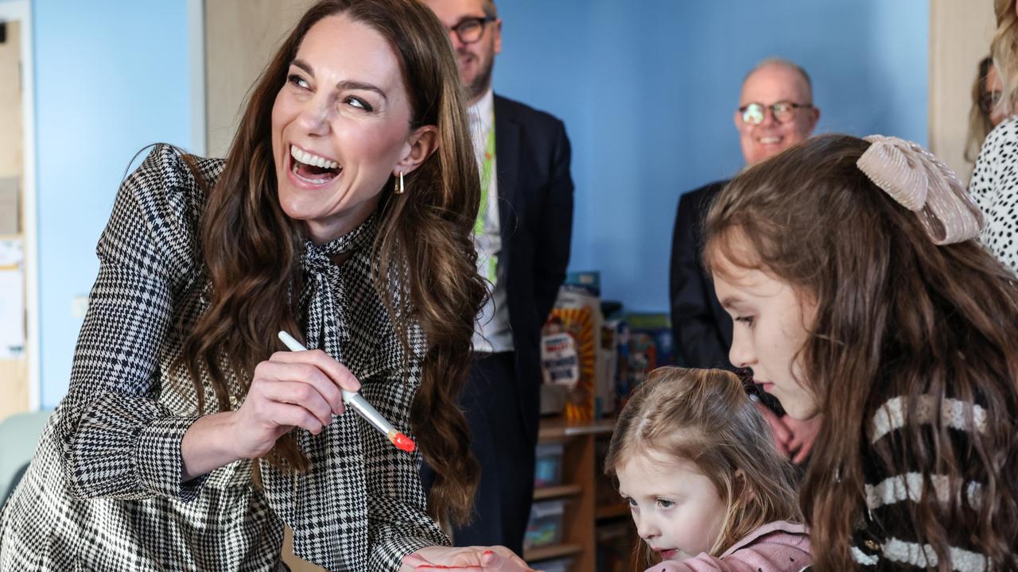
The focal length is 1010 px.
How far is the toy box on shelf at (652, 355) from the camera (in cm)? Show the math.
Edge pixels: (627, 313), (634, 386)
Real size: about 25.2 cm
Size in the image = sqrt((634 - 627)^2 + (386 - 313)^2) = 73 px
Distance from the camera = focal length * real size / size in the image = 1010 * 25.2 / 73 = 348.7 cm
